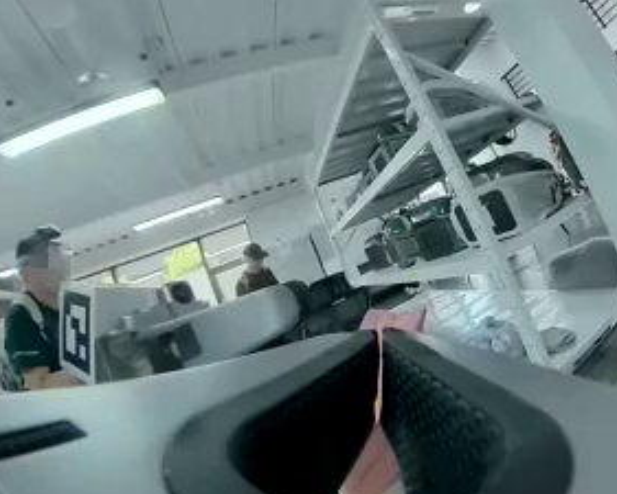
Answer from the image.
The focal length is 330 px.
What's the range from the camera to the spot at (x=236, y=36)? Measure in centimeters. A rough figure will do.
About 187 cm.
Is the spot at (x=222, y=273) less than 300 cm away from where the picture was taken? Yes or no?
No.
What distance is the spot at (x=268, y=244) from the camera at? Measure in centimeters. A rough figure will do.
About 499 cm.
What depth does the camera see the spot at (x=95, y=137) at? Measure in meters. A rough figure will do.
About 2.45 m.
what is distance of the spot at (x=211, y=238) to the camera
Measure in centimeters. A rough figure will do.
About 509 cm.
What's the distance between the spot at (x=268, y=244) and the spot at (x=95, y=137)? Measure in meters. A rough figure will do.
About 2.89 m.
